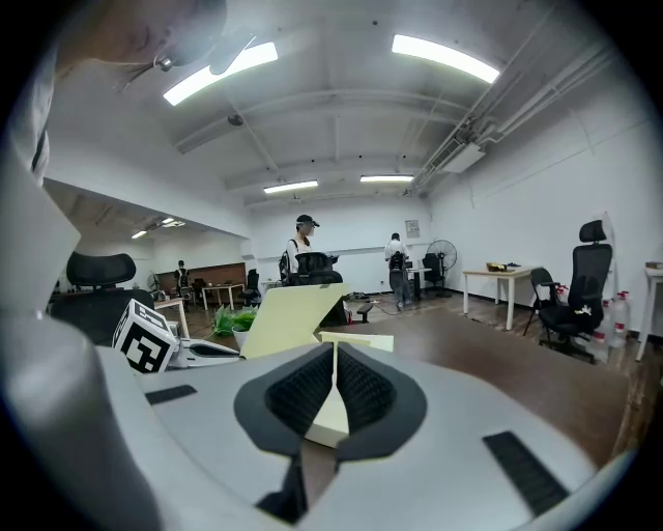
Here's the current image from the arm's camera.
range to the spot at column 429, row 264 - 4.0 m
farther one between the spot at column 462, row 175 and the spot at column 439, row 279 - the spot at column 439, row 279
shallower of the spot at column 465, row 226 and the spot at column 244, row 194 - the spot at column 465, row 226
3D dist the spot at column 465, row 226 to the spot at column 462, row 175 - 1.2 m
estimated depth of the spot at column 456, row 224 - 3.2 m
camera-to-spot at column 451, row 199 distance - 3.2 m
